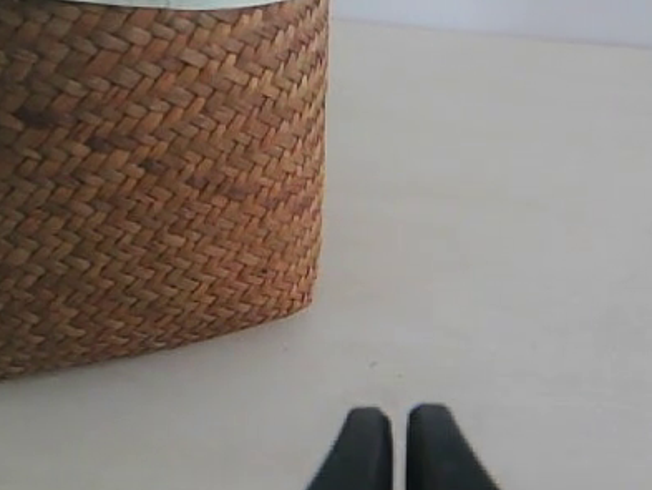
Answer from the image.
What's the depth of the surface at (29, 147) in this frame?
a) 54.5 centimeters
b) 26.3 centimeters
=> b
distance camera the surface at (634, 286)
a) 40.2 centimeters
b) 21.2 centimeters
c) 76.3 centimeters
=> a
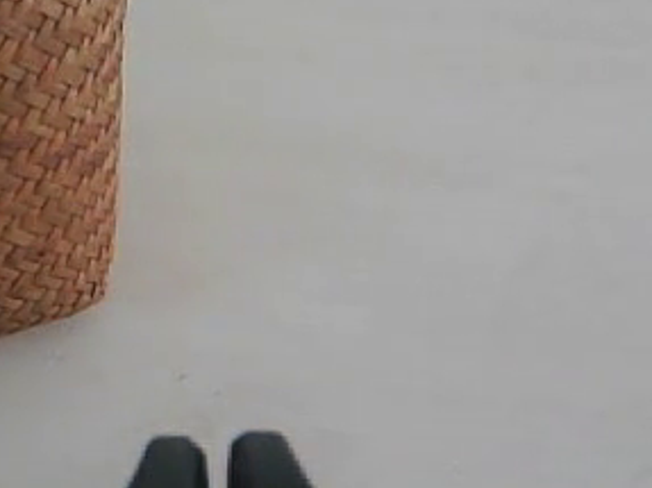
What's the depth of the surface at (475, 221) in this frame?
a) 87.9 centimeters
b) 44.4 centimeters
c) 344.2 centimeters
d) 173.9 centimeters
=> b
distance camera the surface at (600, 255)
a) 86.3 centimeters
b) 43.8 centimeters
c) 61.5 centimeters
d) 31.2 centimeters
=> b
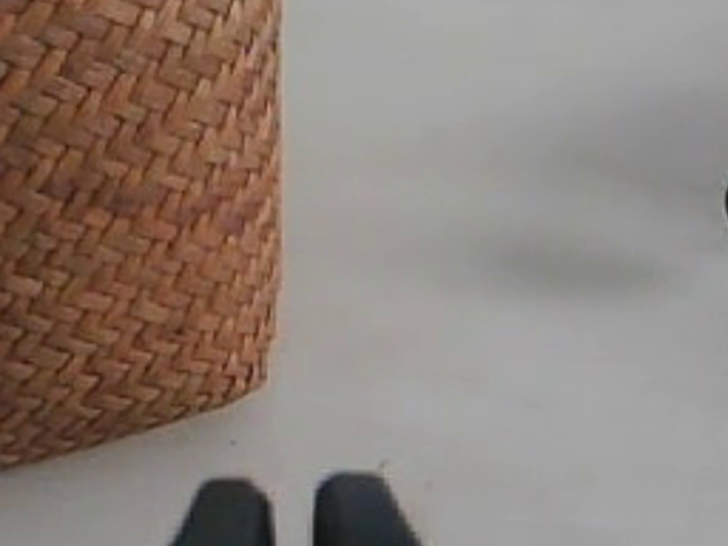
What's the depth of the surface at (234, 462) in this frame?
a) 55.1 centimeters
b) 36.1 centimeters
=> b
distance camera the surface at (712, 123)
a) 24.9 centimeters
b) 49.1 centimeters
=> b
